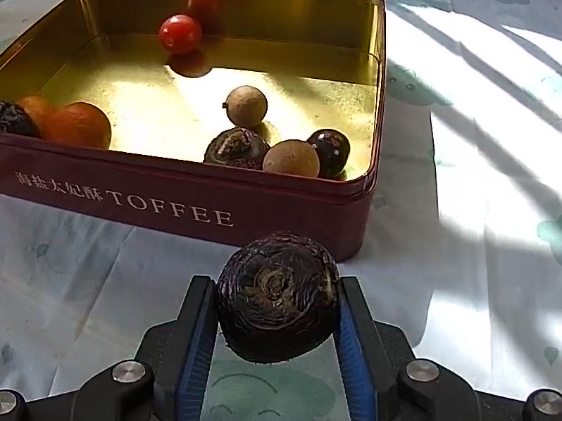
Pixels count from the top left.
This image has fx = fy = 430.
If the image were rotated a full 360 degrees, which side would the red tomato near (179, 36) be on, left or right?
left
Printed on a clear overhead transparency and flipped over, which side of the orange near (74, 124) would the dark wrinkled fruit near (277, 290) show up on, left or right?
left
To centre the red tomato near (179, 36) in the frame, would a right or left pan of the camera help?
left
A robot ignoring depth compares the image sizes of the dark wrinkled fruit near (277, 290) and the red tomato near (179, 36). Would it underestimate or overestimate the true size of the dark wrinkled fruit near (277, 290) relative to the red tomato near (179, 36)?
overestimate
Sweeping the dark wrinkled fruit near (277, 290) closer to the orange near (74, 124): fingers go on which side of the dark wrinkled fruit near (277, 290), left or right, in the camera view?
right
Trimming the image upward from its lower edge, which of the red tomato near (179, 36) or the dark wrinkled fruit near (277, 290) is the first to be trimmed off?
the dark wrinkled fruit
